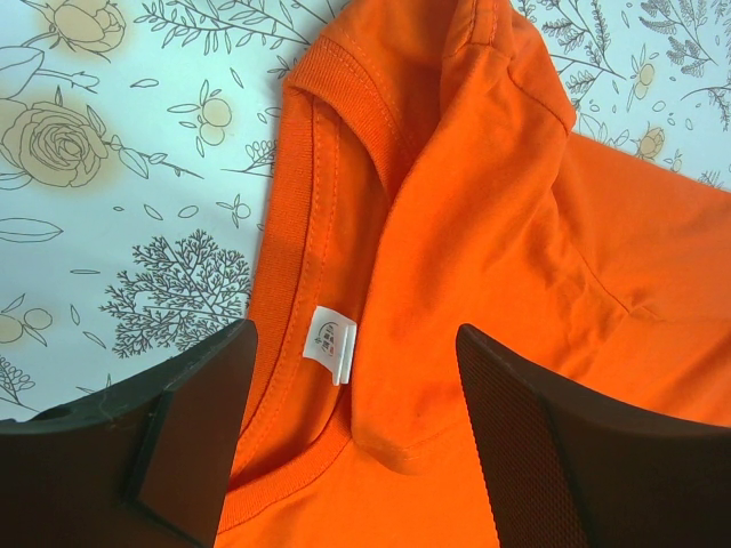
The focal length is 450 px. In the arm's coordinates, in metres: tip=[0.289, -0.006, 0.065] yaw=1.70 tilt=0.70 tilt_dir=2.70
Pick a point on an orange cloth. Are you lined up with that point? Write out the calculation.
Orange cloth: pixel (442, 202)
Going straight down, the gripper lands at: (308, 290)
Offset right in the picture ≈ 0.054 m
Offset up in the picture ≈ 0.036 m
Picture right, in the arm's axes = (cos(yaw), sin(yaw)) = (cos(1.70), sin(1.70)) = (-0.129, 0.992)
Picture up, in the arm's axes = (-sin(yaw), cos(yaw)) = (-0.992, -0.129)
Move = offset right · picture right + offset up · picture up = 0.054 · (-0.129, 0.992) + 0.036 · (-0.992, -0.129) = (-0.043, 0.049) m
New position = tip + move = (0.289, -0.006) + (-0.043, 0.049) = (0.246, 0.043) m
Distance to move = √((-0.043)² + 0.049²) = 0.065 m
Lined up (within 0.02 m)? 0.065 ≥ 0.02, so no
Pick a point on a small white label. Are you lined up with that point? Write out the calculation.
Small white label: pixel (331, 337)
Going straight down, the gripper lands at: (308, 290)
Offset right in the picture ≈ 0.009 m
Offset up in the picture ≈ -0.021 m
Picture right, in the arm's axes = (cos(yaw), sin(yaw)) = (cos(1.70), sin(1.70)) = (-0.129, 0.992)
Picture up, in the arm's axes = (-sin(yaw), cos(yaw)) = (-0.992, -0.129)
Move = offset right · picture right + offset up · picture up = 0.009 · (-0.129, 0.992) + (-0.021) · (-0.992, -0.129) = (0.020, 0.012) m
New position = tip + move = (0.289, -0.006) + (0.020, 0.012) = (0.309, 0.006) m
Distance to move = √(0.020² + 0.012²) = 0.023 m
Lined up (within 0.02 m)? 0.023 ≥ 0.02, so no
